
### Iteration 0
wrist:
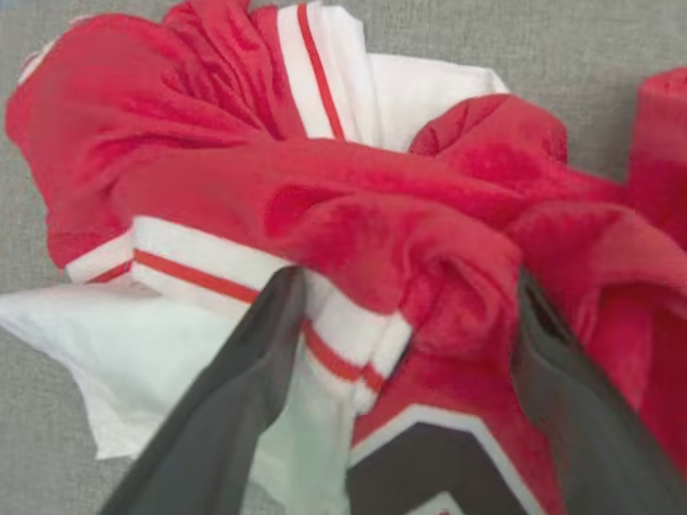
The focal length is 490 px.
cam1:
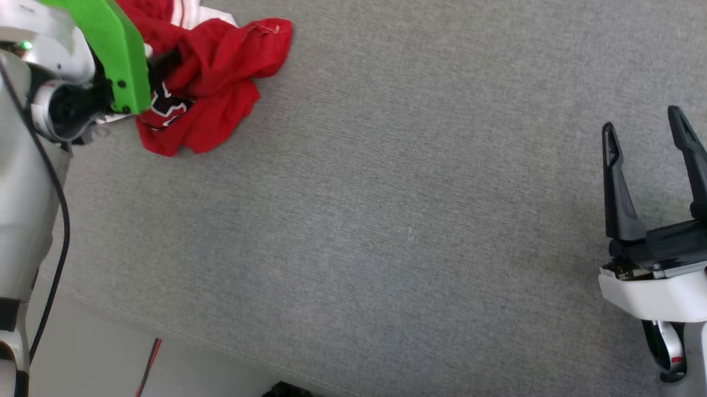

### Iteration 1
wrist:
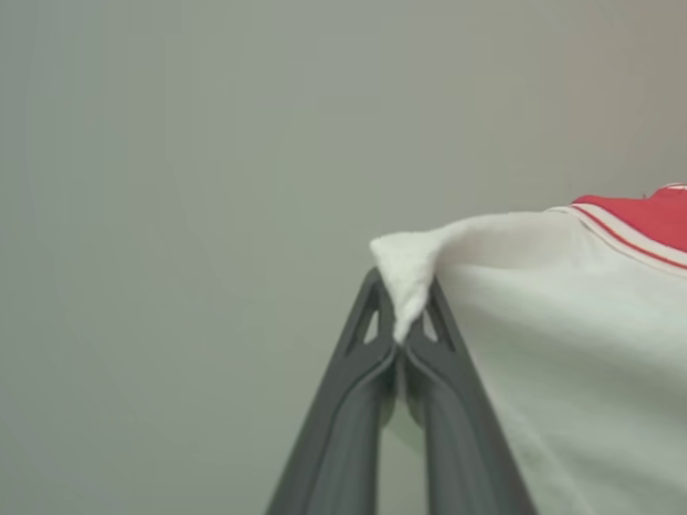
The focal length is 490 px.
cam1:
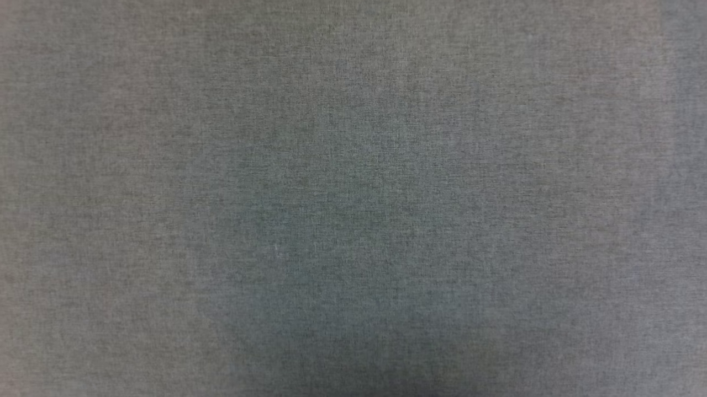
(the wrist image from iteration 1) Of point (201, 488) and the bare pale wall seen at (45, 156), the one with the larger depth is point (201, 488).
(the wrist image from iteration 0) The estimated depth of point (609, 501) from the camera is 5.9 cm.
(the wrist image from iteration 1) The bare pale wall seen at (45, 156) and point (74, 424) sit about 15.9 cm from each other.
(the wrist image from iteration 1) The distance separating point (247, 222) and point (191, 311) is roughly 6.2 cm.
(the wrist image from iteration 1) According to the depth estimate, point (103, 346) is 29.0 cm from the camera.
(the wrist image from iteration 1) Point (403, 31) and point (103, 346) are 24.3 cm apart.
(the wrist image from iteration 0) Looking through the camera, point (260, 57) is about 16.1 cm away.
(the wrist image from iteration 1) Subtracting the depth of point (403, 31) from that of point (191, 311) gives 3.8 cm.
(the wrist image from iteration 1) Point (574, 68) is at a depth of 24.5 cm.
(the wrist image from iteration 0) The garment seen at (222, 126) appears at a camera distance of 15.0 cm.
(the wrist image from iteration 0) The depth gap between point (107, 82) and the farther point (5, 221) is 4.9 cm.
